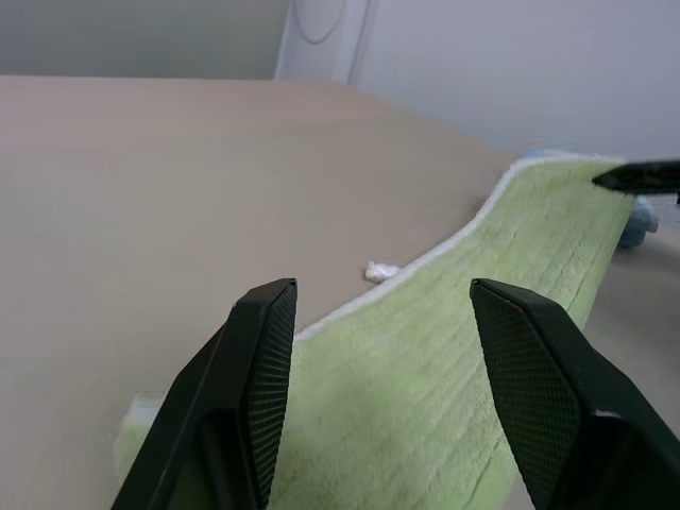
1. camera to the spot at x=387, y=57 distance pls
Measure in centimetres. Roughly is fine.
86
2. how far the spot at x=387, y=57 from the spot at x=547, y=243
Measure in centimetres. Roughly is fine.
67
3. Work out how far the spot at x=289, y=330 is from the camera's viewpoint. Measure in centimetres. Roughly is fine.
9
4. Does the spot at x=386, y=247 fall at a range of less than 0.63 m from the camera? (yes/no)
yes
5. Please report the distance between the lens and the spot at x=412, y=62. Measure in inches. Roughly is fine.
33
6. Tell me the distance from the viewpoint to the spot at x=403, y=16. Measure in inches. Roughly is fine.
32
